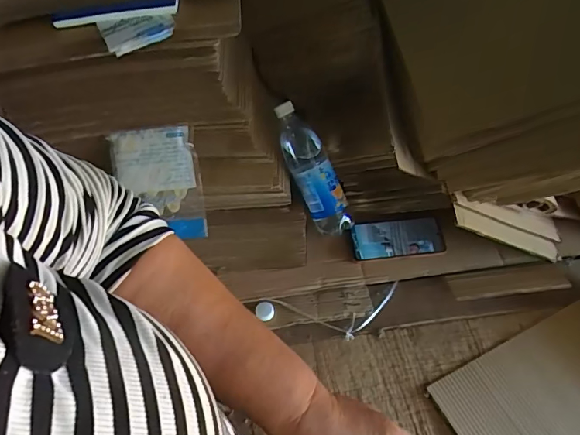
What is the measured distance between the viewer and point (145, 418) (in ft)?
0.552

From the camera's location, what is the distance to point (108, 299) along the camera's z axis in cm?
20.3

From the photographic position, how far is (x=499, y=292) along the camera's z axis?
743 millimetres

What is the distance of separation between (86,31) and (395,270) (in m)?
0.579

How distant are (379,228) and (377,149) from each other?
0.142 meters

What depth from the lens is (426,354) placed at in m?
0.709

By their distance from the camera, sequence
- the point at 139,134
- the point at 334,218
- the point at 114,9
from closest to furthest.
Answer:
the point at 114,9, the point at 139,134, the point at 334,218

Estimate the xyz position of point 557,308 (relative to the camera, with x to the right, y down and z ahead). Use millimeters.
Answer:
(472, 161, 764)

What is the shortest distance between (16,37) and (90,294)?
55.7 cm

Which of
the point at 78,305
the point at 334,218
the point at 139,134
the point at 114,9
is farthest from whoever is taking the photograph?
the point at 334,218

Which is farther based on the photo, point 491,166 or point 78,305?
point 491,166

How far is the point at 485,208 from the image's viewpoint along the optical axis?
0.687 meters

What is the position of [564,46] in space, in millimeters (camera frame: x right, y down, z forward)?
(316, -197, 498)

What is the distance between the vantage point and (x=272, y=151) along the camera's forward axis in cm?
69.1

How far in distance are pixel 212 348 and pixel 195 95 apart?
1.419ft

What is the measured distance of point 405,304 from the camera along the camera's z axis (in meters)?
0.752

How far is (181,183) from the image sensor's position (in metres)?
0.670

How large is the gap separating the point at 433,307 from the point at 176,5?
615 mm

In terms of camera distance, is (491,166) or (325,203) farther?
(325,203)

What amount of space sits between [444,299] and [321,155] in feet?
1.080

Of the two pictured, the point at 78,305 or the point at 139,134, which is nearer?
the point at 78,305

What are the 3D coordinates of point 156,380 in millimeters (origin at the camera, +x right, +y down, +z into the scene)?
(-56, 69, 184)

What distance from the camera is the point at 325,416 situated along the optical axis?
0.299 meters
